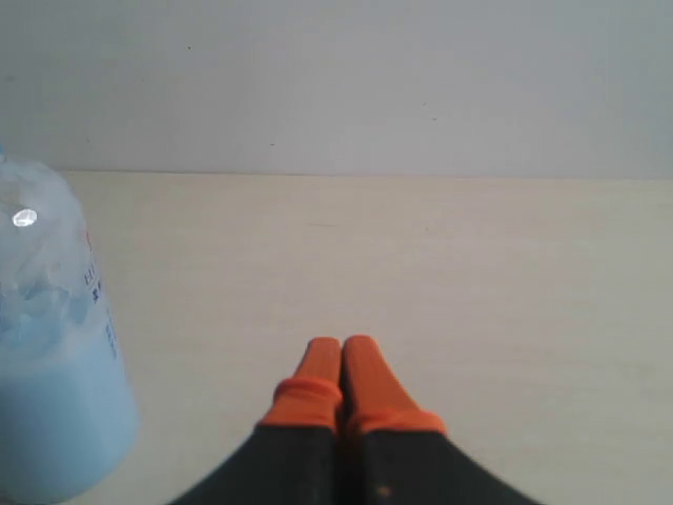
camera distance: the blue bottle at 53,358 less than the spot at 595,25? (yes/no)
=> yes
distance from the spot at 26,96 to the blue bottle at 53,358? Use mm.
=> 506 mm
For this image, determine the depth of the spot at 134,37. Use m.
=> 0.596 m
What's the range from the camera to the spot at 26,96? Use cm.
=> 64.0 cm
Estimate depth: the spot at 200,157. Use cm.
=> 67.3 cm
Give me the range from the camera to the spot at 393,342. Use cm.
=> 40.6 cm
